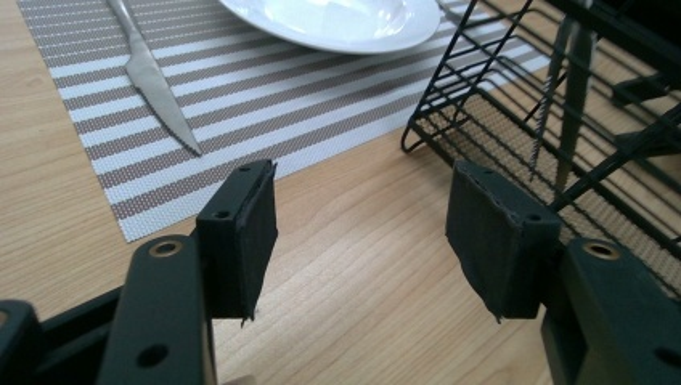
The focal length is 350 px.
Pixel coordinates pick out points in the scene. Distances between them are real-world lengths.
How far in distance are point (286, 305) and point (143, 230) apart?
8.4 cm

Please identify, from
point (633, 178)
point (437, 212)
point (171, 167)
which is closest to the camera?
point (171, 167)

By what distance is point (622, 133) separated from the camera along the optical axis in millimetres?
328

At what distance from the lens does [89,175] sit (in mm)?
192

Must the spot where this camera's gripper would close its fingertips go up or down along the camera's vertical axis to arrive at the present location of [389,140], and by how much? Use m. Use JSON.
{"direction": "up", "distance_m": 0.034}

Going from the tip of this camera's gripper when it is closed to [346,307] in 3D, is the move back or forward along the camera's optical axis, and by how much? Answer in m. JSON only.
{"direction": "forward", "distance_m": 0.071}

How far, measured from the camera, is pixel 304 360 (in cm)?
16.0

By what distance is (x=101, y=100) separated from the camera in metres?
0.224

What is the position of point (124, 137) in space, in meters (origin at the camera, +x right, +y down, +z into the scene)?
(-0.131, -0.034, 0.211)

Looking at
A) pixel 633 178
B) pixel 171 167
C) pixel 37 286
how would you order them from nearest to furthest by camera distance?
1. pixel 37 286
2. pixel 171 167
3. pixel 633 178

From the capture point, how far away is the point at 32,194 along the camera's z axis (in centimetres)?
17.9

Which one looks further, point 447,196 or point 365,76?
point 365,76

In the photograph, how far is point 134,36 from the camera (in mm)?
266

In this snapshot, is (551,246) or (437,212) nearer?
(551,246)

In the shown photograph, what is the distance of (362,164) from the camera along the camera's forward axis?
0.779ft

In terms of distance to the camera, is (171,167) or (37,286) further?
(171,167)

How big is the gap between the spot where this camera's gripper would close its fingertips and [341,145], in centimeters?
13.8

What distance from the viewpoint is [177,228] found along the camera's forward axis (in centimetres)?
18.5

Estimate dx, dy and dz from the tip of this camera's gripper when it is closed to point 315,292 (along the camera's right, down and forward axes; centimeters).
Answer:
(-1.8, 5.6, 7.2)

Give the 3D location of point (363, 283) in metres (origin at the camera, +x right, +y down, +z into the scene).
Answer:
(0.012, 0.049, 0.188)

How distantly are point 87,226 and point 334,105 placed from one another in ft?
0.576

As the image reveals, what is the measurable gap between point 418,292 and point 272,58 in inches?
8.44

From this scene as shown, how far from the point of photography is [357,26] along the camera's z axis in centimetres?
33.1

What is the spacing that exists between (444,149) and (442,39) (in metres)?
0.196

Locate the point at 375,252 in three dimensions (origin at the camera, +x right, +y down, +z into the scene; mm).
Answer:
(20, 34, 200)

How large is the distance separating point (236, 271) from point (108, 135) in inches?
7.33

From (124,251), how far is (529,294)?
6.97 inches
